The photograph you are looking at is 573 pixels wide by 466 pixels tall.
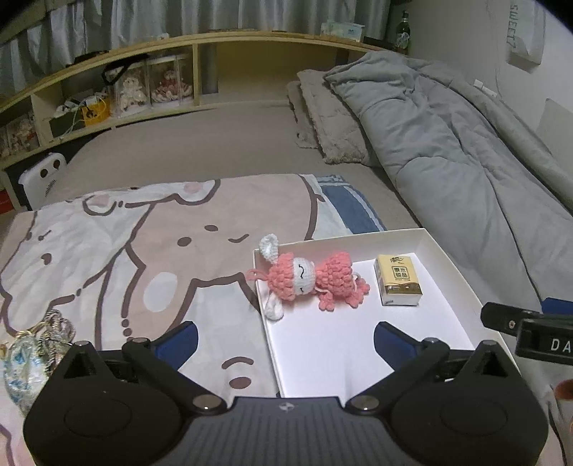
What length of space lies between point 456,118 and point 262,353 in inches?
26.02

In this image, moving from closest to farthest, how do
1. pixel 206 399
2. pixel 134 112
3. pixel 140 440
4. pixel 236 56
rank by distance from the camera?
1. pixel 140 440
2. pixel 206 399
3. pixel 134 112
4. pixel 236 56

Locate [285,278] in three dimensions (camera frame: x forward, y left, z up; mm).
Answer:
(292, 0, -19)

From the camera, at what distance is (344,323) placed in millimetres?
307

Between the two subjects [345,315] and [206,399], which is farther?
[345,315]

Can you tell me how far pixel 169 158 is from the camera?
1.885 ft

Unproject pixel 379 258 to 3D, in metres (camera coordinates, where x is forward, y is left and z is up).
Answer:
(0.352, -0.130, 0.003)

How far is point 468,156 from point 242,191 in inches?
19.55

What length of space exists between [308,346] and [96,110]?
3.624ft

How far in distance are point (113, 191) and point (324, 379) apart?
50.9 cm

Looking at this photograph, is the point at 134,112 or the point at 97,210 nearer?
the point at 97,210

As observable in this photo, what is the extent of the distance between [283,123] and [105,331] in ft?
2.487

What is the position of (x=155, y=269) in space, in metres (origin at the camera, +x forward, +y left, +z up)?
(0.339, 0.179, -0.012)

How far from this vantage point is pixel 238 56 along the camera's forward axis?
0.883 metres

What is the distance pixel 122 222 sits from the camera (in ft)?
1.312

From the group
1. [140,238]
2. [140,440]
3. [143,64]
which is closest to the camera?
[140,440]

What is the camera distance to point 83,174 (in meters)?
0.521

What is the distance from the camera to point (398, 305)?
32.6 centimetres

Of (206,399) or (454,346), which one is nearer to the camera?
(206,399)

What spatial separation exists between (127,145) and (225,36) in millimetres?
482

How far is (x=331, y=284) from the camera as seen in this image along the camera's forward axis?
0.301m

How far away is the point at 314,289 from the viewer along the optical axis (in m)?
0.327

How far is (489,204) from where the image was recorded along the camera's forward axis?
1.209ft
